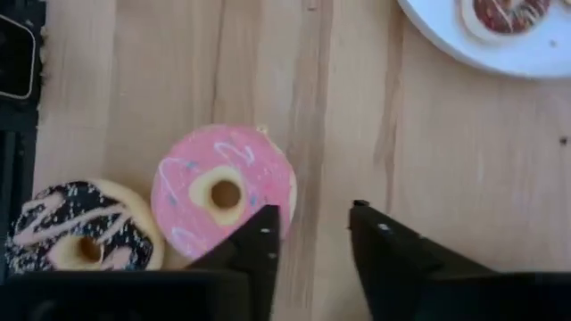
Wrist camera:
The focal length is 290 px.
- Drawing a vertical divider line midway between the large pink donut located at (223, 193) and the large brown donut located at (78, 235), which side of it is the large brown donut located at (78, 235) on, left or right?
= left
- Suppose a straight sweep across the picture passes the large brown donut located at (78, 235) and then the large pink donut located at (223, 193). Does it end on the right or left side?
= right
